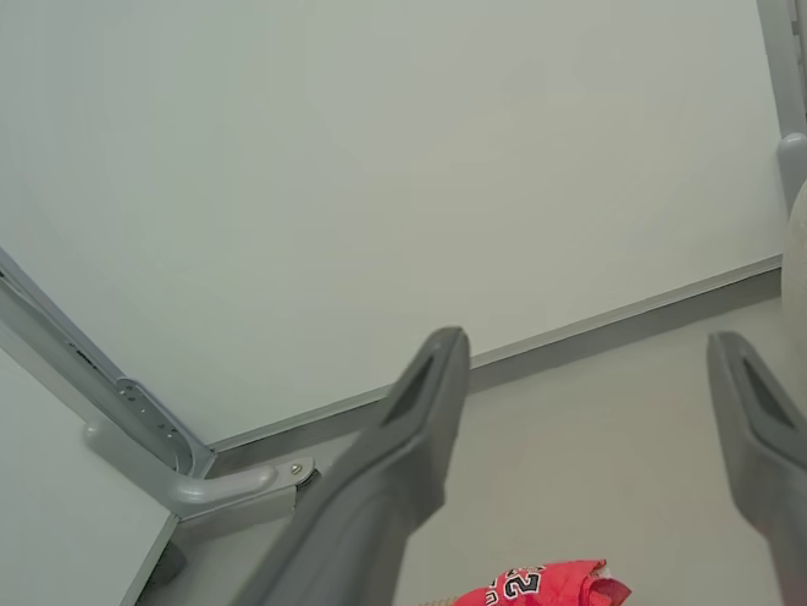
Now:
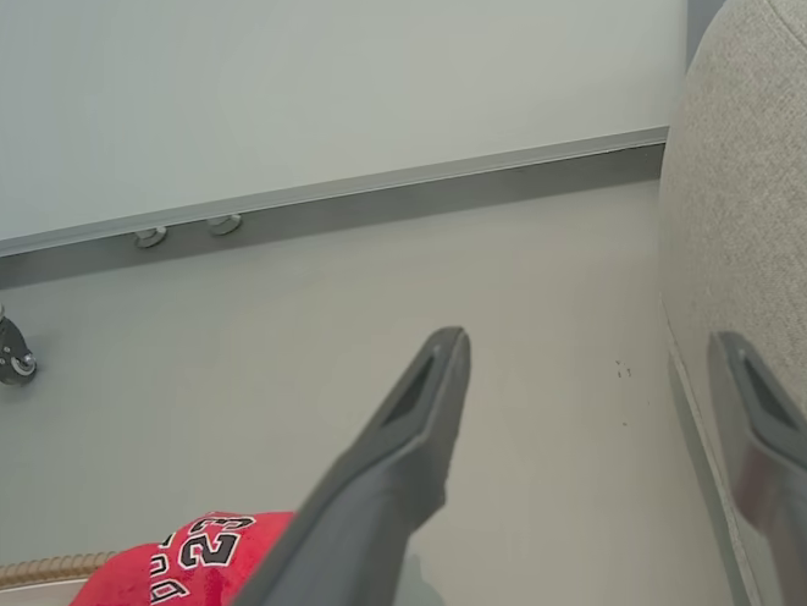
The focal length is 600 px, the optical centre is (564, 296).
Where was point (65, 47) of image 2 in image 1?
[355, 274]
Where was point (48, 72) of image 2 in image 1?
[343, 292]
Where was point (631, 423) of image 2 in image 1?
hidden
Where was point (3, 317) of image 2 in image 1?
[314, 467]
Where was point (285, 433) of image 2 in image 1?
[522, 532]
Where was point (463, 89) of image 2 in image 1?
[618, 256]
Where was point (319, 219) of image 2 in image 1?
[516, 368]
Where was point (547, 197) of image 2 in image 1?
[692, 325]
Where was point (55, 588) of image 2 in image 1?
out of view
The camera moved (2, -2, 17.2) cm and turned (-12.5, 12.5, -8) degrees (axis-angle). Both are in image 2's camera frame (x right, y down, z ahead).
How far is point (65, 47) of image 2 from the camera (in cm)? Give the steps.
Match in image 1: (355, 274)
Lens distortion: too large to triangulate
Depth ~ 50.6 cm
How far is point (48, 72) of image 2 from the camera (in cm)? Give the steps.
Match in image 1: (343, 292)
Lens distortion: too large to triangulate
Depth ~ 51.9 cm
